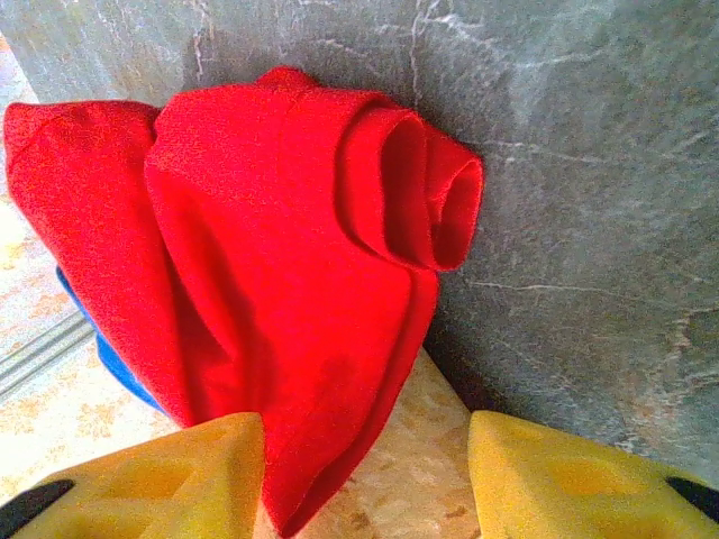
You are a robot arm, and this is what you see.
Input: Work out whether pixel <639, 323> or pixel <37, 46> is the more distant one.
Output: Pixel <37, 46> is further away.
Input: What's the camera's distance to pixel <185, 183>?
Output: Close to 11.4 centimeters.
Input: Find the distance between pixel <197, 235> and the camera.
Output: 12.3 centimeters, roughly.
